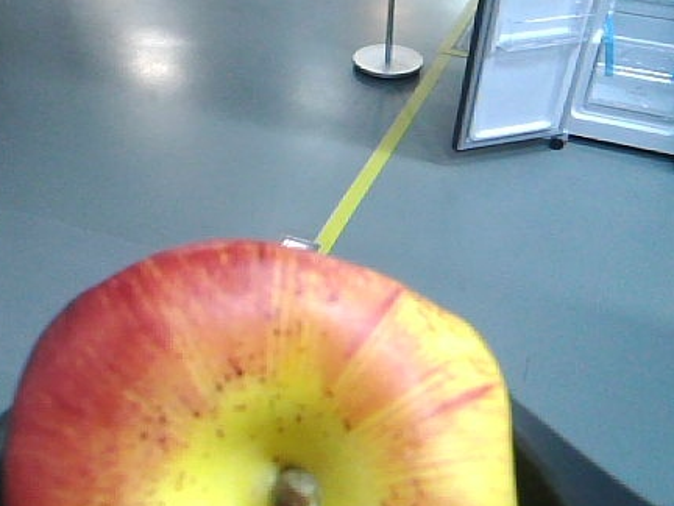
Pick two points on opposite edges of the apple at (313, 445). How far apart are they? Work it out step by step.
True size: about 6.0 cm
Endpoints: (7, 445), (510, 445)
Size in the image = 510 - 7 = 503 px
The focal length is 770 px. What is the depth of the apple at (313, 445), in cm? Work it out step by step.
Depth = focal length * true size / size in the image = 770 * 6.0 / 503 = 9.2 cm
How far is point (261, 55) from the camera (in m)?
3.133
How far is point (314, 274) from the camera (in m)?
0.097
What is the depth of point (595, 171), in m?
2.430
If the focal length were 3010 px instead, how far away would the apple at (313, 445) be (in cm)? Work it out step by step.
Depth = focal length * true size / size in the image = 3010 * 6.0 / 503 = 35.9 cm
